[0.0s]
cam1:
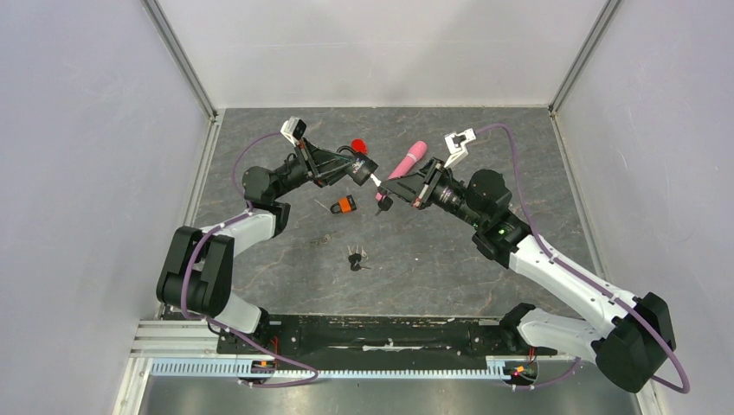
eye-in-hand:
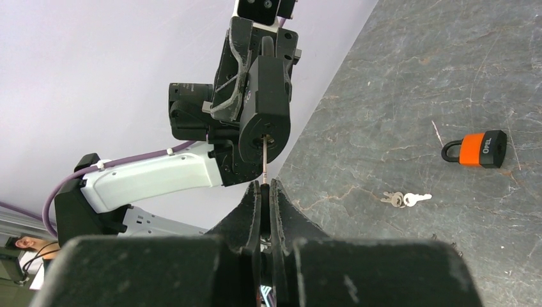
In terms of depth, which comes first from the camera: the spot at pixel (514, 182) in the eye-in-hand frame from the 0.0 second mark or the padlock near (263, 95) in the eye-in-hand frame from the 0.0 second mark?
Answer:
padlock near (263, 95) in the eye-in-hand frame from the 0.0 second mark
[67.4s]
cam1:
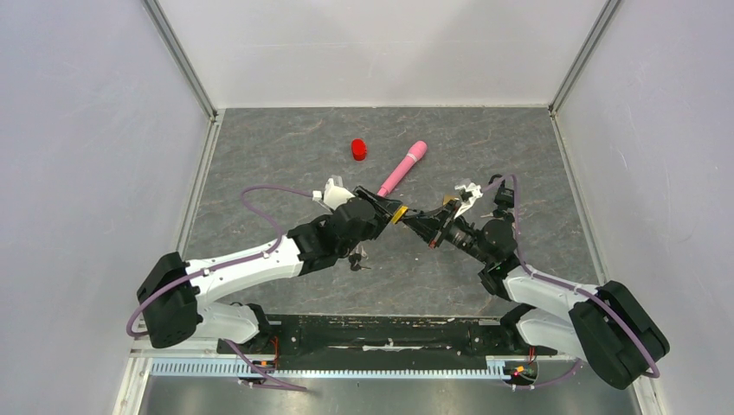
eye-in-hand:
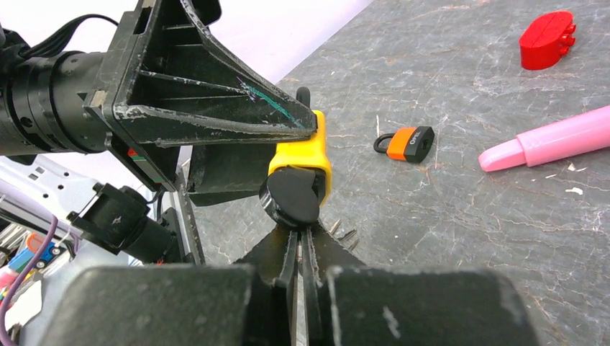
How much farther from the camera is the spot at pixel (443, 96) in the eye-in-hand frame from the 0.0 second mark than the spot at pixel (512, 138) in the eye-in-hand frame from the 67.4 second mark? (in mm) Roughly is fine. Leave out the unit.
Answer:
120
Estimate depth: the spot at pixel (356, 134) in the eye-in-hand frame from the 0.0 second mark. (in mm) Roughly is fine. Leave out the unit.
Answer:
574
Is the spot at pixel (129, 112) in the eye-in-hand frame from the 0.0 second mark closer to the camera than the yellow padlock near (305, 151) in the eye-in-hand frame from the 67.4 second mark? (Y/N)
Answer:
N.
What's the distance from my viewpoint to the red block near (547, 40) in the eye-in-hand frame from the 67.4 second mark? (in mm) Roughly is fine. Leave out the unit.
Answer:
336
